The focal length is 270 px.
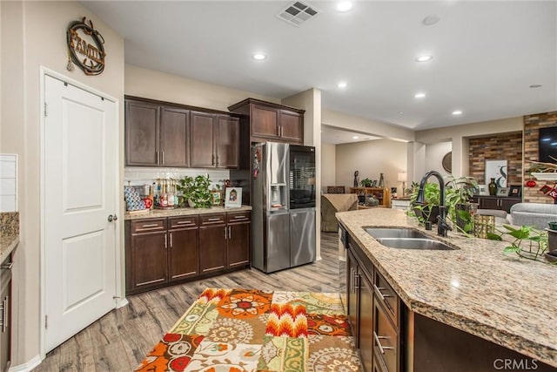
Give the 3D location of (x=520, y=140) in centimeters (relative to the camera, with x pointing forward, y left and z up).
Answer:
(686, -620, 116)

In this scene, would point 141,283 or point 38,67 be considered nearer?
point 38,67

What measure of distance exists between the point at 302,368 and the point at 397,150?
357 inches

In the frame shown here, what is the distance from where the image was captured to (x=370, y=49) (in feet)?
9.93

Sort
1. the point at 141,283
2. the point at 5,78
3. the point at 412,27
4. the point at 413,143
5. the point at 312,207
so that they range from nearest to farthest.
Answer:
the point at 5,78, the point at 412,27, the point at 141,283, the point at 312,207, the point at 413,143

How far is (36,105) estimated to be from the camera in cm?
191

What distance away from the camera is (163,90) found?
3697mm

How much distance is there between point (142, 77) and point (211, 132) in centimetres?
111

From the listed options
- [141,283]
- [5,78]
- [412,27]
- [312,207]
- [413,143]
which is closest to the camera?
[5,78]

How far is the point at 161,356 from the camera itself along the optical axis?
1.95 metres

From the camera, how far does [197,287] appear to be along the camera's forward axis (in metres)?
3.28

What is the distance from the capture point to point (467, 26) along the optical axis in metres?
2.55

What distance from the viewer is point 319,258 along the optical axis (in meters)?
4.43

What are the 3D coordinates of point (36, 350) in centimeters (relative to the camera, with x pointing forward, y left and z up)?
(188, 170, -116)

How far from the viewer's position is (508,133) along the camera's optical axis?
678cm

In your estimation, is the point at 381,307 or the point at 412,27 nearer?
the point at 381,307

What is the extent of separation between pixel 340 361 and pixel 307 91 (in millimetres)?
3749

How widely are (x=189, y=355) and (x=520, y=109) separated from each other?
7.20 metres

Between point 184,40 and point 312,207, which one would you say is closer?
point 184,40

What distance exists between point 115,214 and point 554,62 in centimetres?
540

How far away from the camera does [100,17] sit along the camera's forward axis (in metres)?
2.44

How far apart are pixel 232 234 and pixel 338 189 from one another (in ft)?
24.7

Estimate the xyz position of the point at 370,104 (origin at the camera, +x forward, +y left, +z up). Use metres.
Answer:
(5.25, -1.80, 1.61)
